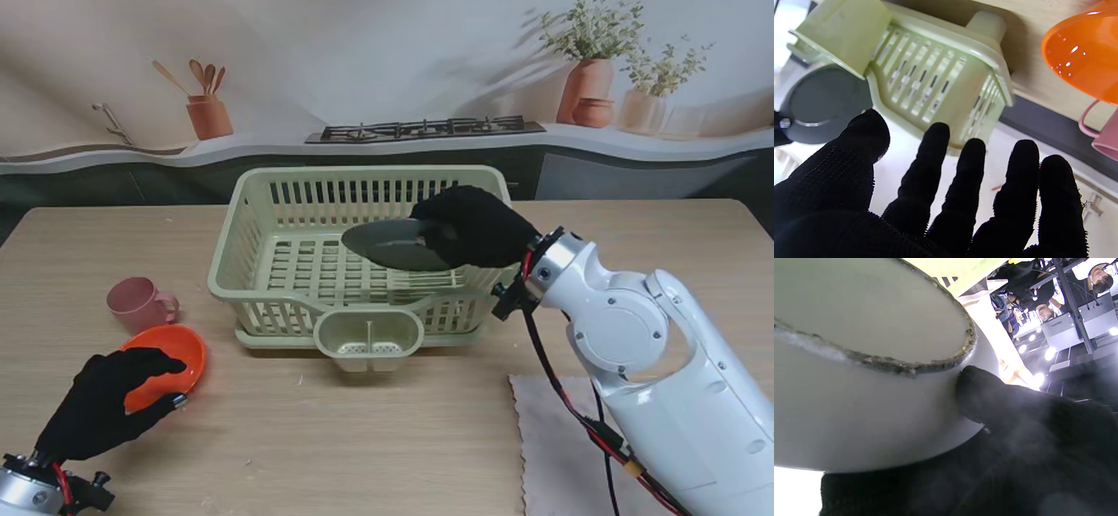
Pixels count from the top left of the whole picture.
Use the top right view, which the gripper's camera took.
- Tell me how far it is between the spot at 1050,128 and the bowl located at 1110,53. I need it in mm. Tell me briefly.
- Around 416 millimetres, point to point.
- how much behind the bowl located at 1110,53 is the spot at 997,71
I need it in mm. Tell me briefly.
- Looks like 75 millimetres.
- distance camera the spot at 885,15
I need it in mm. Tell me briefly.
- Somewhere near 289 millimetres.
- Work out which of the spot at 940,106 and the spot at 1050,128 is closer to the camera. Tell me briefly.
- The spot at 940,106.
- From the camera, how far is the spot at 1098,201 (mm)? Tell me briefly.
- Somewhere near 502 millimetres.
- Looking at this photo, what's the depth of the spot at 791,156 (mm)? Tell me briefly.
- About 1007 millimetres from the camera.
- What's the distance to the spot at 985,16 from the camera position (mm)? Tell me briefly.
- It's 267 millimetres away.
